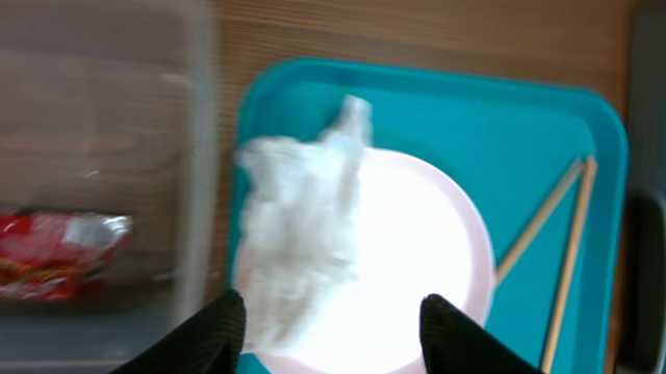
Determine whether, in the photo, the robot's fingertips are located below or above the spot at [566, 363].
above

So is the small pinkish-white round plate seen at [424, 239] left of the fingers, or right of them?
right

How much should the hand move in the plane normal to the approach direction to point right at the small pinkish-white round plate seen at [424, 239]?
right 2.8 inches / down 3.1 inches

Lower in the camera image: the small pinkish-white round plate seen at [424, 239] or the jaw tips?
the jaw tips

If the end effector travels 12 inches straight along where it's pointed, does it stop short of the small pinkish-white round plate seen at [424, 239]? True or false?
false

